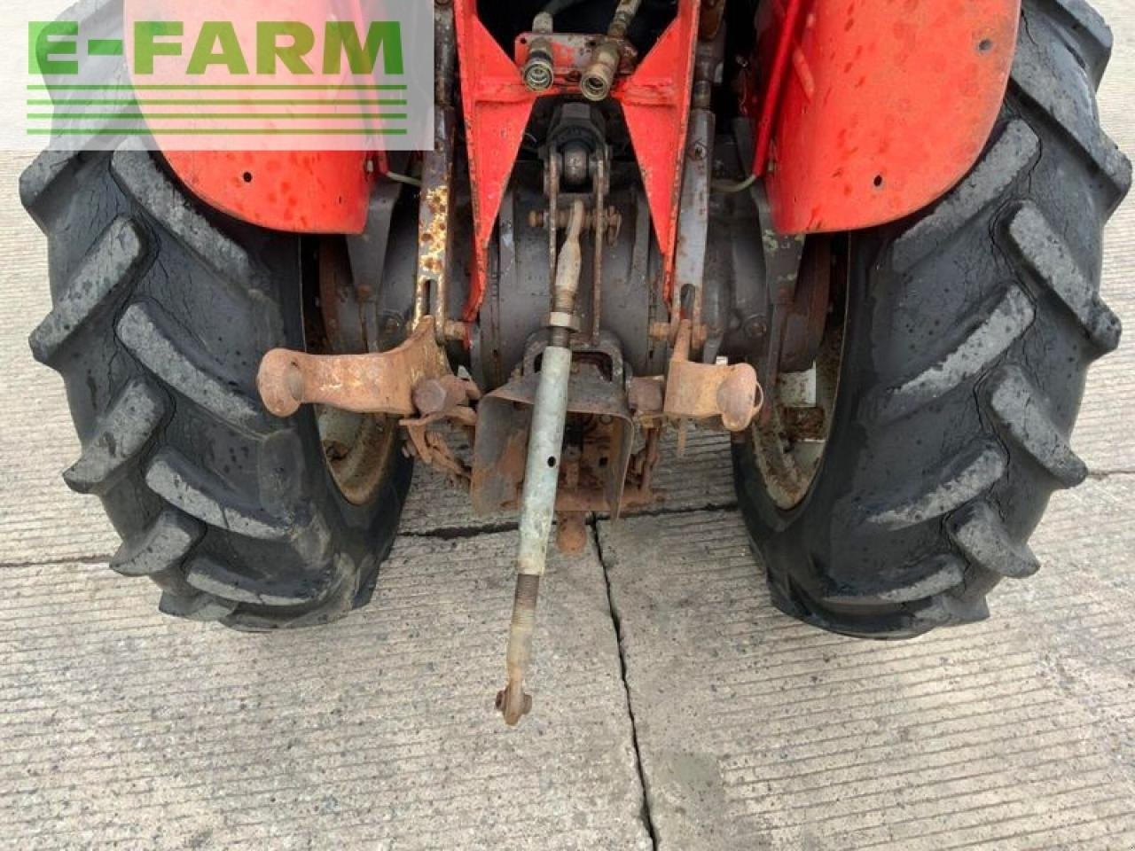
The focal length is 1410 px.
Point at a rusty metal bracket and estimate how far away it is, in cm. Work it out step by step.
Pixel: (355, 376)
Edge pixels: (259, 389), (447, 364)
Apparent span = √((447 - 259)² + (389 - 364)²) = 190 px
Actual span ≈ 24.8 cm
Distance = focal length · actual span / apparent span = 1410 · 24.8 / 190 = 184.0 cm
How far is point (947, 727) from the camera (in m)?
2.475
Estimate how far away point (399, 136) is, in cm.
208.6
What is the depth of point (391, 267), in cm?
215.9
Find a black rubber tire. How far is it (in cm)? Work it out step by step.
Pixel: (194, 401)
Edge pixels: (78, 156), (303, 625)
Apparent span = √((303 - 78)² + (625 - 156)²) = 520 px
Actual span ≈ 74.3 cm
Distance = focal length · actual span / apparent span = 1410 · 74.3 / 520 = 201.5 cm
